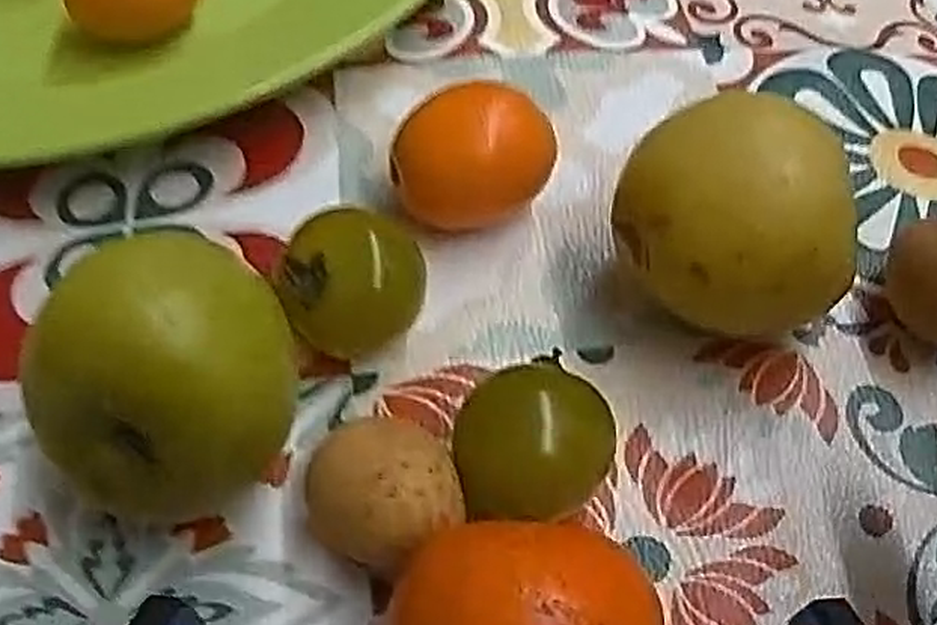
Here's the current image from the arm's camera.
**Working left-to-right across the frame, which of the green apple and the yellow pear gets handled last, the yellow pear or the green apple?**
the yellow pear

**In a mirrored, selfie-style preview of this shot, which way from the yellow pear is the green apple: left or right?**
right

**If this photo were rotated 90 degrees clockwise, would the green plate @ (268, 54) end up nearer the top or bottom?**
top

